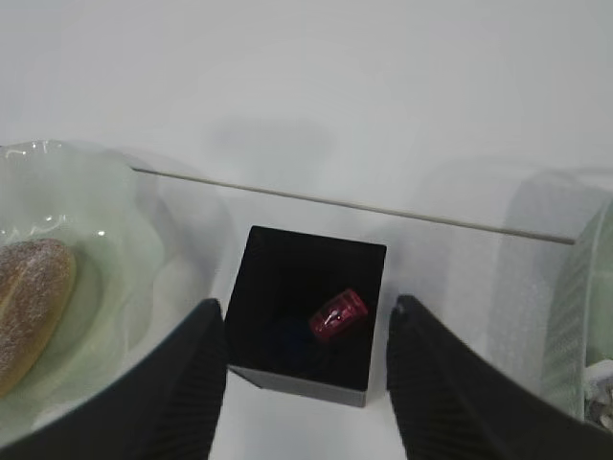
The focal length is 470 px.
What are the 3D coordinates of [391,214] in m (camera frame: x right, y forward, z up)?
(0.064, 0.364, -0.002)

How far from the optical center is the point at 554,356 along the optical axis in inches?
10.59

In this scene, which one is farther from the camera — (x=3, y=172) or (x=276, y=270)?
(x=3, y=172)

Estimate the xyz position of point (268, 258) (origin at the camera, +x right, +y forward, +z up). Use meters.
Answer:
(-0.023, 0.274, -0.027)

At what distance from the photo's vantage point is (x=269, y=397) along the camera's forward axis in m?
0.310

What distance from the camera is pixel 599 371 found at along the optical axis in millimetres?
280

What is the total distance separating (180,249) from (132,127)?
136 mm

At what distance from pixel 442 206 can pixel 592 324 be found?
0.124 meters

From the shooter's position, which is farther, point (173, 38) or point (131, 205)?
point (173, 38)

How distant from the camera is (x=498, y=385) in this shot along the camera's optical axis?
78 millimetres

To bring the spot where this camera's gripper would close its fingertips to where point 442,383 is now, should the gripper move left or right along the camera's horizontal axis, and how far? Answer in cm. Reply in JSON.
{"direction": "right", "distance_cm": 2.4}

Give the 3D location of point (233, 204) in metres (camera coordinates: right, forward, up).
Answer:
(-0.061, 0.381, 0.006)

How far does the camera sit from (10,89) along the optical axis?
469 millimetres

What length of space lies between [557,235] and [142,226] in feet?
0.960

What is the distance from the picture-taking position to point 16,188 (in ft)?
1.216

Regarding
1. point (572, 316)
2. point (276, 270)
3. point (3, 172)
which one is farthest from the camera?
point (3, 172)

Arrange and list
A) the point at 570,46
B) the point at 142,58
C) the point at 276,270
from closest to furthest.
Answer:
the point at 276,270 → the point at 570,46 → the point at 142,58

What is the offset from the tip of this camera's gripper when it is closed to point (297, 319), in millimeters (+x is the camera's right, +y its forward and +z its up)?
(-6, 197, -48)

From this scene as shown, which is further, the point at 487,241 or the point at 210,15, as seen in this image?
the point at 210,15

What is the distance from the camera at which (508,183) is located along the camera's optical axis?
14.28 inches

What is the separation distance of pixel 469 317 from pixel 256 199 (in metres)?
0.183

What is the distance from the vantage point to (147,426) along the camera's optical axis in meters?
0.067

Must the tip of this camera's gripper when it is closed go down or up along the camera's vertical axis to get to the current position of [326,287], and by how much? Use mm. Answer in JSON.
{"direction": "down", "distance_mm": 23}

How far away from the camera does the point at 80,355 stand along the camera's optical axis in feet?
1.095

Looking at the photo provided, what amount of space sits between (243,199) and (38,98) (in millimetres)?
244

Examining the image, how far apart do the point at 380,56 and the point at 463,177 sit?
0.478ft

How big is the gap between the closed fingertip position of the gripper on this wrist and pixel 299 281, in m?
0.181
